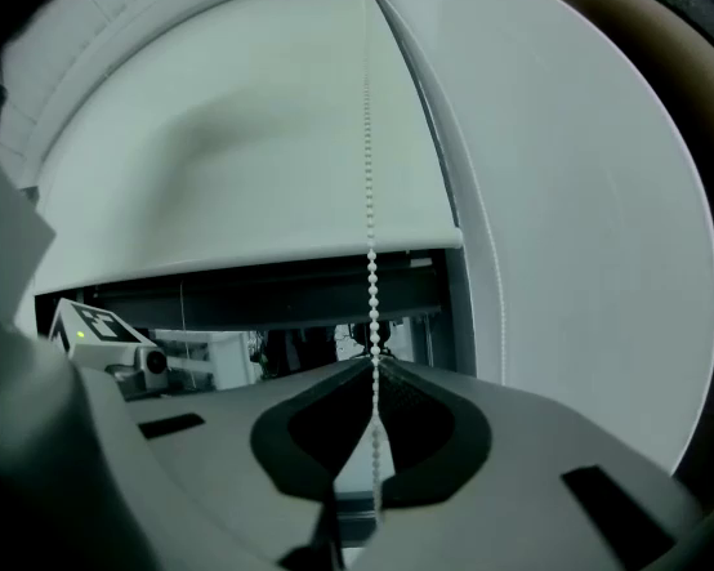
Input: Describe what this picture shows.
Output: A gripper is open around a white beaded chain hanging in front of a partly lowered pale roller blind.
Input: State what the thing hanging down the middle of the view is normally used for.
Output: It is normally pulled to raise or lower a window covering.
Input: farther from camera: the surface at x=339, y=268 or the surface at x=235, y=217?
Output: surface at x=339, y=268
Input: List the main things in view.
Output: Roller blind, beaded chain, gripper, small camera-like device
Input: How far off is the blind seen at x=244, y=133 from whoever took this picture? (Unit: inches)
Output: 8.1
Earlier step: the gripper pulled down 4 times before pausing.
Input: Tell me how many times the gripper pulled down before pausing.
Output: The gripper pulled down 4 times before pausing.
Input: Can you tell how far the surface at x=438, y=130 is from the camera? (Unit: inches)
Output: 9.3
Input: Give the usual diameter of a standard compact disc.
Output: 12 centimetres
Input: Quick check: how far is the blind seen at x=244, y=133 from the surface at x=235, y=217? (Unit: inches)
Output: 5.1
